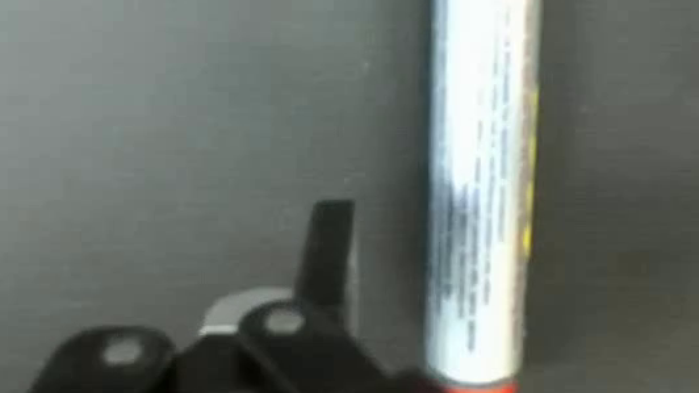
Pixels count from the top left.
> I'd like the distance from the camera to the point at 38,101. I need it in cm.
18.2 centimetres
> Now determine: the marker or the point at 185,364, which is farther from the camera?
The marker
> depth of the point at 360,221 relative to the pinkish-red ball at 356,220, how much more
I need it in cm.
I can't answer that: there isn't a pinkish-red ball in the photo.
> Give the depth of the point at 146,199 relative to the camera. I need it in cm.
18.9 centimetres
